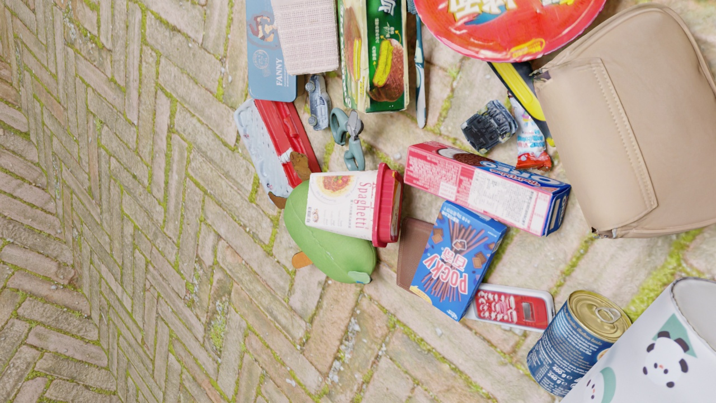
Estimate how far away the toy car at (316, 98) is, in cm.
83.2
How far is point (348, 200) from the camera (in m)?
0.68
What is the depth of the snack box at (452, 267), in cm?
69.5
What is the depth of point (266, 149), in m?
0.93
